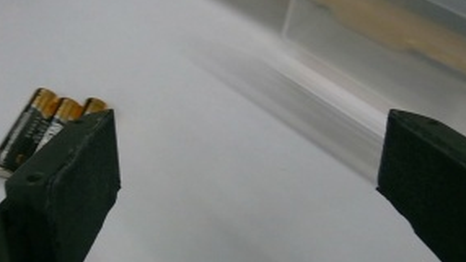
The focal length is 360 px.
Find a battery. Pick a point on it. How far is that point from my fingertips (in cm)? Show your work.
Where the fingertips would meet: at (245, 127), depth ~ 11.2 cm
Battery: at (18, 147), depth ~ 17.5 cm
Ahead = object depth - fingertip depth = 17.5 - 11.2 = 6.3 cm
Right of the fingertips ~ -10.7 cm
Down from the fingertips ~ 1.3 cm
Straight-line distance = sqrt(ahead**2 + right**2 + down**2) = sqrt(6.3**2 + (-10.7)**2 + 1.3**2) = 12.5 cm
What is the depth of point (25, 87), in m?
0.209
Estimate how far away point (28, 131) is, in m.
0.180
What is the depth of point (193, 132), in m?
0.197
